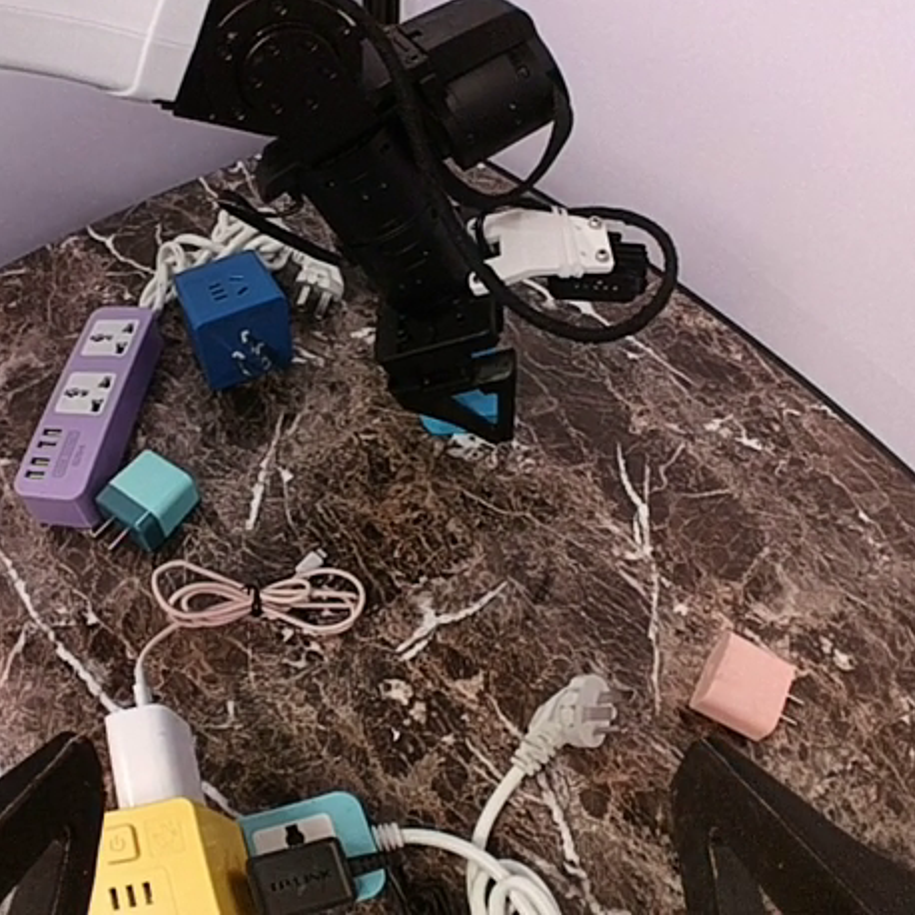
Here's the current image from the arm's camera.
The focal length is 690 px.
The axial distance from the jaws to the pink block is 0.15 m.
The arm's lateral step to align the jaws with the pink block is 0.17 m to the right.
